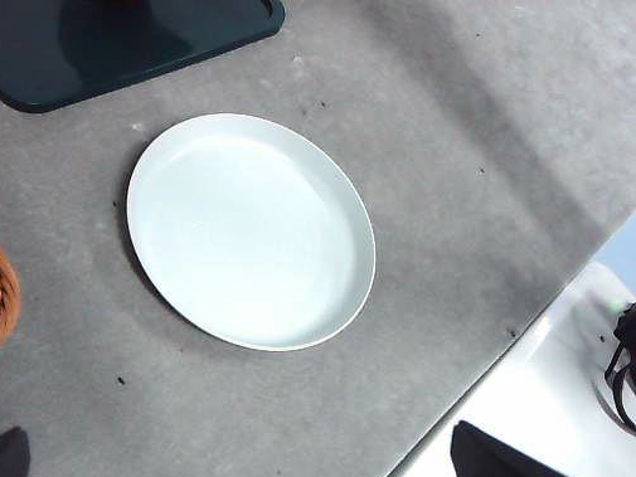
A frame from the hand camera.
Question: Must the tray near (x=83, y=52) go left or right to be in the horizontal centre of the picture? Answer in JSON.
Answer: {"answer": "right"}

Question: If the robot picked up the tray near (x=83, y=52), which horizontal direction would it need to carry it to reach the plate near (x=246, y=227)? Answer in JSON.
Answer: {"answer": "right"}

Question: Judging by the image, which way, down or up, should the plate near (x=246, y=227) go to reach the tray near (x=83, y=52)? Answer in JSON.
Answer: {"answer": "up"}

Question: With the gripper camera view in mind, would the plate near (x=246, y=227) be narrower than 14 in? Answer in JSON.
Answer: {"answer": true}

